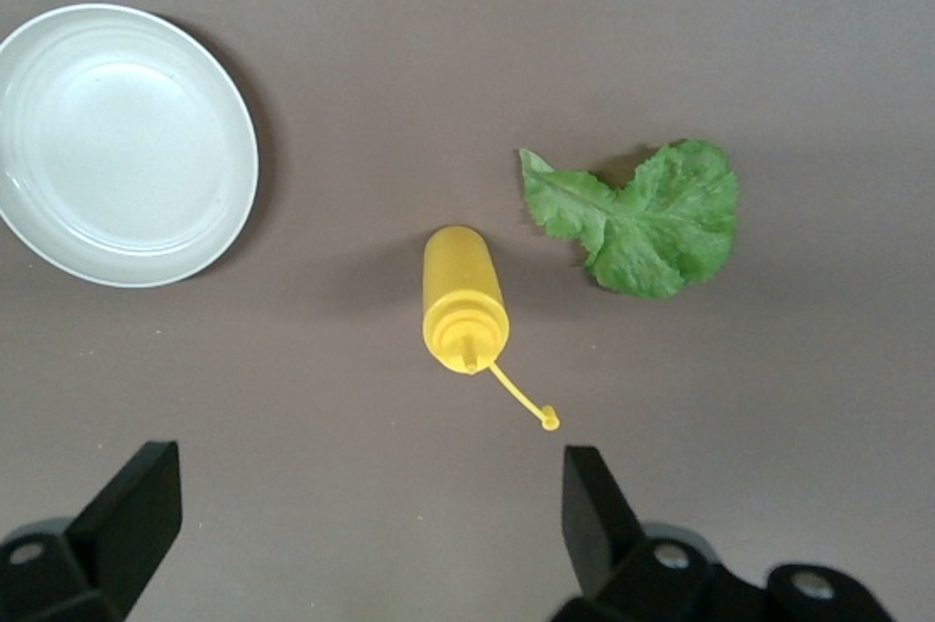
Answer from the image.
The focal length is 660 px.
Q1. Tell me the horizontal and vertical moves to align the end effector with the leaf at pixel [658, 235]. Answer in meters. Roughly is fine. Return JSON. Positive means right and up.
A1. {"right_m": 0.19, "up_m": 0.01}

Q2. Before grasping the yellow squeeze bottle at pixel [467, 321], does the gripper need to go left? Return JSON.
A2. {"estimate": false}

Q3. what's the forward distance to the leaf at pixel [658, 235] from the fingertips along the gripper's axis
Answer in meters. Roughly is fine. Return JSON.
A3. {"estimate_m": 0.31}

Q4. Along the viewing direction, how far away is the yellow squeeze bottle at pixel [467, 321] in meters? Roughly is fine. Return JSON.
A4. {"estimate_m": 0.35}

